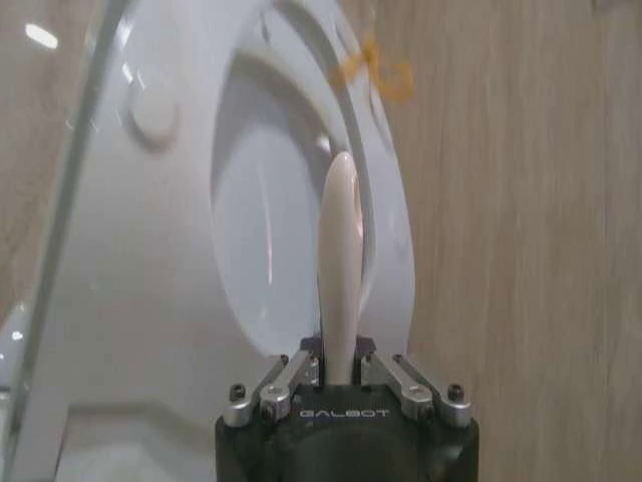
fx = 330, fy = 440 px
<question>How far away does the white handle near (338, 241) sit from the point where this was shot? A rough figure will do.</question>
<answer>16 centimeters</answer>
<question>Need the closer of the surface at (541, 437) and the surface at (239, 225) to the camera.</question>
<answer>the surface at (239, 225)</answer>
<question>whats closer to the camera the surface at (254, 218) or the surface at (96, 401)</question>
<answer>the surface at (96, 401)</answer>
